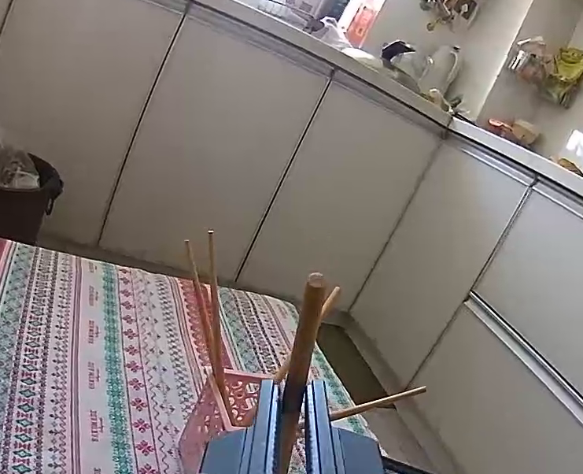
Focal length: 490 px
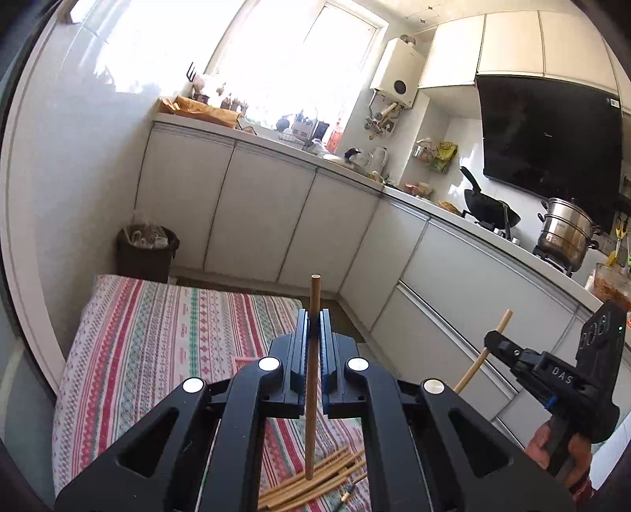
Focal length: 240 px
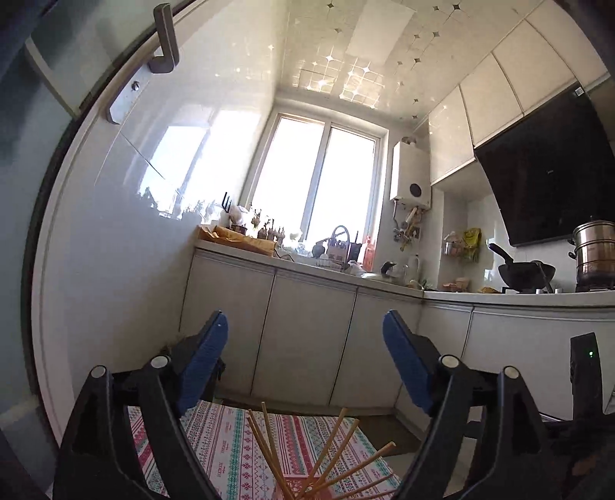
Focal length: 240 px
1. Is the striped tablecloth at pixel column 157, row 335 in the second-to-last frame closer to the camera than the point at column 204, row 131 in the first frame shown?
yes
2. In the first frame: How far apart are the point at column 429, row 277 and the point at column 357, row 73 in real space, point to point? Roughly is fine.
0.57 m
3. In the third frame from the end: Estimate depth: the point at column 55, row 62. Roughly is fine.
0.96 m
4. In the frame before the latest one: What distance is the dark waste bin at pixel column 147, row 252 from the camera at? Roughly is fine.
0.74 m
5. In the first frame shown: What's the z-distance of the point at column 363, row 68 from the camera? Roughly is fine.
1.20 m
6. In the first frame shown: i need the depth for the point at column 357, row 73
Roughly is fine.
1.20 m
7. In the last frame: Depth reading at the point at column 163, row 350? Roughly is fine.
0.79 m
